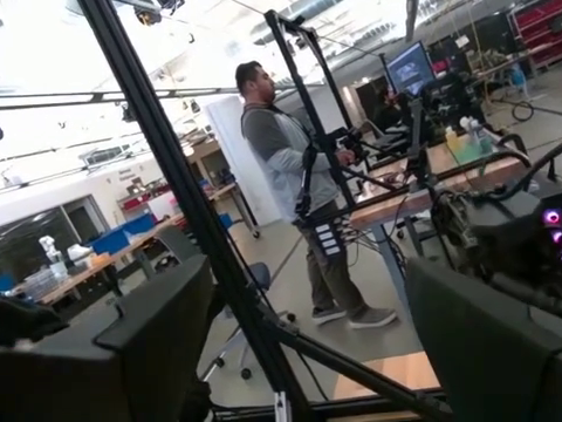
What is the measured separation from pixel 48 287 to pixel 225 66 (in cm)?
349.8

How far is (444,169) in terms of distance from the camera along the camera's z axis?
1.812m

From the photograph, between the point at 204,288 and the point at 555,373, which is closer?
the point at 555,373

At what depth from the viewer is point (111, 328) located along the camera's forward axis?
6.4 cm

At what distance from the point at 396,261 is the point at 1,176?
15.973 ft

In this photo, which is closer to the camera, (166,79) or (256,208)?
(166,79)

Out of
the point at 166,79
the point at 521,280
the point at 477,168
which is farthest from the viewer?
the point at 166,79

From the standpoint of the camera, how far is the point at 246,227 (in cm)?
589.7

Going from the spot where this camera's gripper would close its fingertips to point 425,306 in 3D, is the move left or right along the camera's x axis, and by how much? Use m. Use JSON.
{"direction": "right", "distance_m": 0.027}

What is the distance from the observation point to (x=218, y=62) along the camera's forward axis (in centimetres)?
503.9

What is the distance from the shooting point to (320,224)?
6.558ft

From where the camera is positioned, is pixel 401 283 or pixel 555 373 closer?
pixel 555 373

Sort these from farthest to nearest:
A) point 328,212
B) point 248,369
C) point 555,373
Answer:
point 248,369 > point 328,212 > point 555,373

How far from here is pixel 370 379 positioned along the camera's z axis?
1.830ft

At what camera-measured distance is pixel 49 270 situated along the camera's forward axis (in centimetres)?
318.3

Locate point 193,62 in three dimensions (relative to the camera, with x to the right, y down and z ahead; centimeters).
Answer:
(-114.5, -194.4, 495.1)

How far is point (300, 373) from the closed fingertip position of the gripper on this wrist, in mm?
604

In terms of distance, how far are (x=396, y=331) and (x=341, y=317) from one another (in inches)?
18.94

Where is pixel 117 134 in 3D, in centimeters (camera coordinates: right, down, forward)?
(-232.8, -109.3, 536.8)

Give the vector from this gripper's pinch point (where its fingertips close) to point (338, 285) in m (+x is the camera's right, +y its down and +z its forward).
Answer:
(0.359, 0.454, 2.318)

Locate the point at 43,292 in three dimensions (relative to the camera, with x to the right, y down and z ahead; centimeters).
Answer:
(-191.5, 65.7, 303.1)

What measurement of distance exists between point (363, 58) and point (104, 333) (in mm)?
5873

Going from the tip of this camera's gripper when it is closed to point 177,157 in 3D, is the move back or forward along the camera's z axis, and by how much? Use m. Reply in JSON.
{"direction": "forward", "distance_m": 0.442}

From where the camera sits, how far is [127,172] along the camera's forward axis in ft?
18.203

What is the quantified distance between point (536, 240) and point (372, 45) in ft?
18.467

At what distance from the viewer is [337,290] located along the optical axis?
8.023ft

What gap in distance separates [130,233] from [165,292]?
4.174 meters
